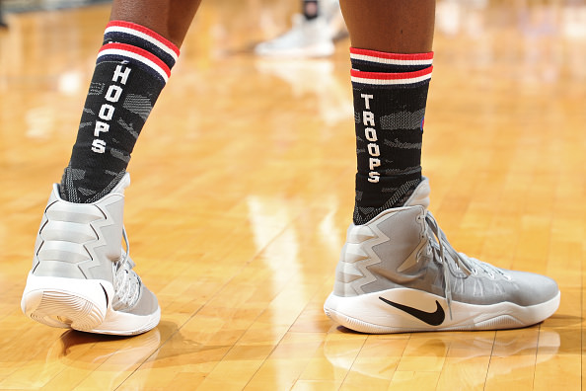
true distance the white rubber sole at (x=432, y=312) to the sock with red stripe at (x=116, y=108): 0.52 m
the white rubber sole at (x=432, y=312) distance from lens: 1.97 m
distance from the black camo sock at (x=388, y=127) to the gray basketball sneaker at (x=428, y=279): 0.23 m
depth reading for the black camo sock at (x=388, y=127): 1.92 m
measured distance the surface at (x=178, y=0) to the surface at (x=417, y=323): 0.55 m
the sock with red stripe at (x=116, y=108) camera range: 1.84 m
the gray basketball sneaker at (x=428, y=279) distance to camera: 1.98 m
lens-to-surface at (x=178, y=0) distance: 1.87 m
